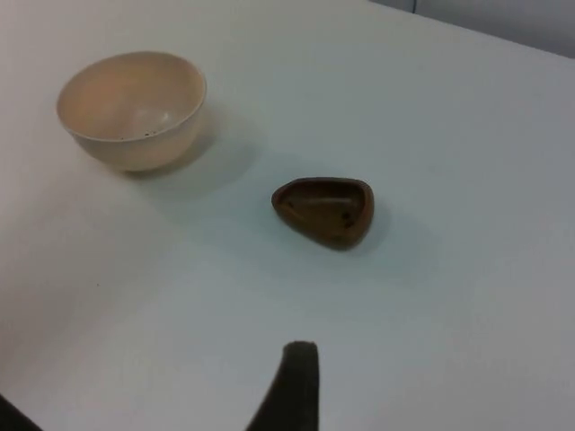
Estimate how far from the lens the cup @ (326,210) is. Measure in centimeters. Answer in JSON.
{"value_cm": 50.6}

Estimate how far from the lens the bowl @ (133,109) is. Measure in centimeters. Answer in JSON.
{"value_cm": 59.8}

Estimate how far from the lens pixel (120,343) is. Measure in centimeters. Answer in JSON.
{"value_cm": 43.3}

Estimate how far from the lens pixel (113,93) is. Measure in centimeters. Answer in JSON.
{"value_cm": 58.5}

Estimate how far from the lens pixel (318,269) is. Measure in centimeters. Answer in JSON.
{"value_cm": 47.1}

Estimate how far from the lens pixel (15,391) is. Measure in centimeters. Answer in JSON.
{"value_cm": 41.0}

